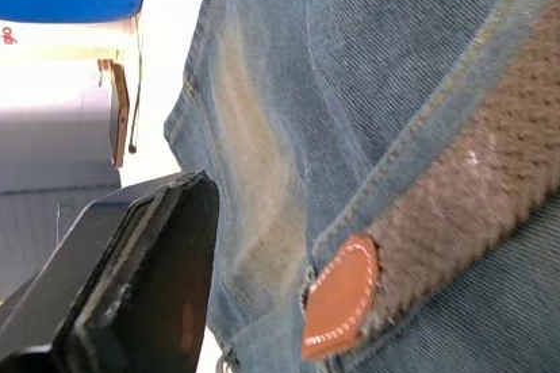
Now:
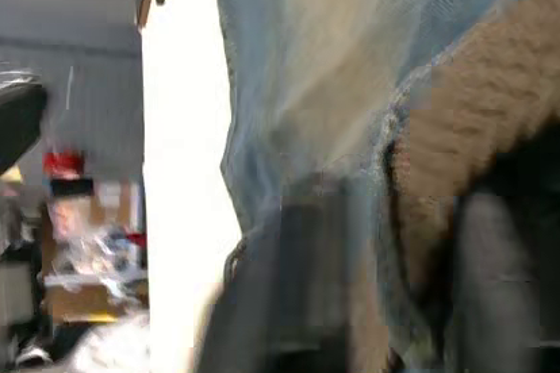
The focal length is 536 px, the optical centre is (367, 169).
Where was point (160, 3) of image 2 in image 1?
[132, 151]
